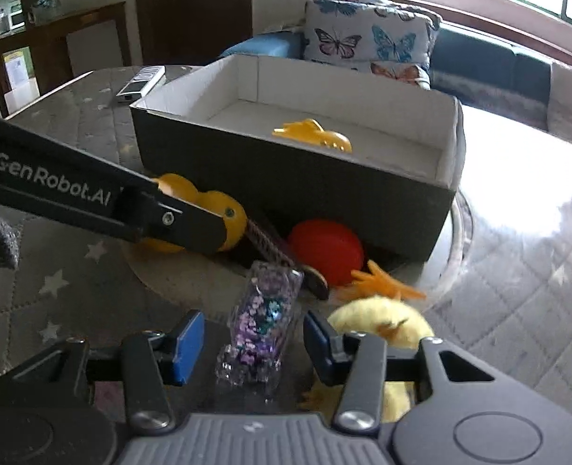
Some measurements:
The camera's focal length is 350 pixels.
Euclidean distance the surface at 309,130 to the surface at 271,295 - 7.2 inches
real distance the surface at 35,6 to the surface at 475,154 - 110.2 inches
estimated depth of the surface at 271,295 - 6.9 inches
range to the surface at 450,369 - 3.0 inches
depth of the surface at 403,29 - 52.7 inches
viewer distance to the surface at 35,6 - 63.5 inches
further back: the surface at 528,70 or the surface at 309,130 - the surface at 528,70
